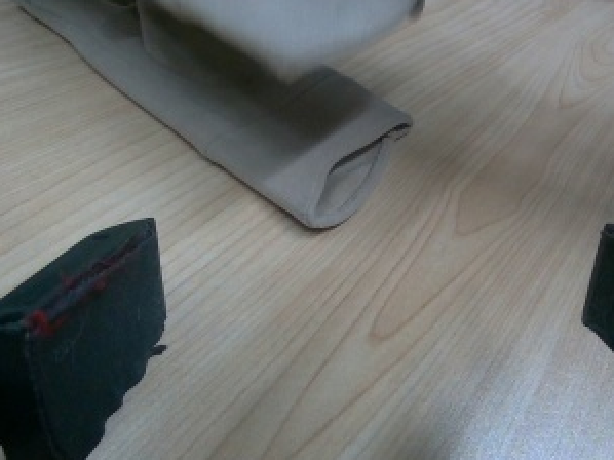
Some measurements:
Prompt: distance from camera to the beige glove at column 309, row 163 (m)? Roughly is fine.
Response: 0.18 m

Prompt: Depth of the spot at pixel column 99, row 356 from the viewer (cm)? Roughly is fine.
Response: 7 cm

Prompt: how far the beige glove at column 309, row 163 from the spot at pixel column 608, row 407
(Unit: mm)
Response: 132 mm

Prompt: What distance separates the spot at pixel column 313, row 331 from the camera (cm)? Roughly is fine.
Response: 14 cm

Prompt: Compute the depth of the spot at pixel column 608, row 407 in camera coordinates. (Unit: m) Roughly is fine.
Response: 0.13 m

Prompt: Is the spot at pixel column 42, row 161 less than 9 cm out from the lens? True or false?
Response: false

